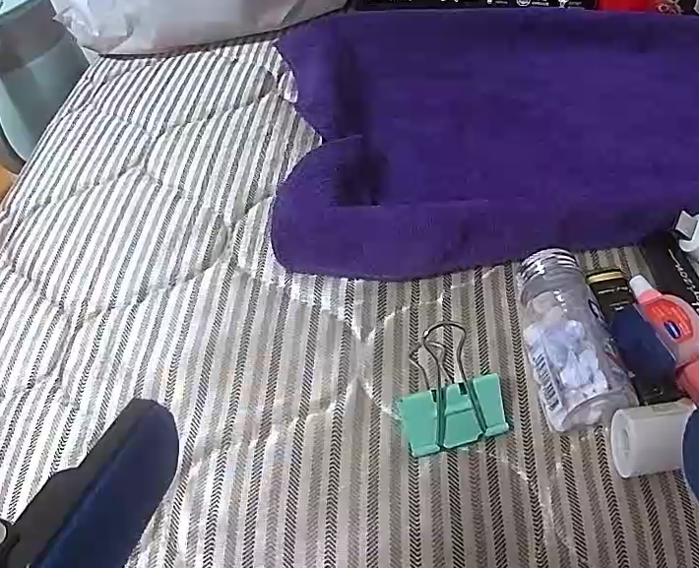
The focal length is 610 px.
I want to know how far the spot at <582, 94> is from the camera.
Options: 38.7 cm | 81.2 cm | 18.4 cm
38.7 cm

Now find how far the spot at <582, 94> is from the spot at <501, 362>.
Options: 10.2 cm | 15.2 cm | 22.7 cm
22.7 cm

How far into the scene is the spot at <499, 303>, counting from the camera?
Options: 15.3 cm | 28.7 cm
28.7 cm

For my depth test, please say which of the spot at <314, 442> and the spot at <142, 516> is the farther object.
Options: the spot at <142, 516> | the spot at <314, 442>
the spot at <314, 442>

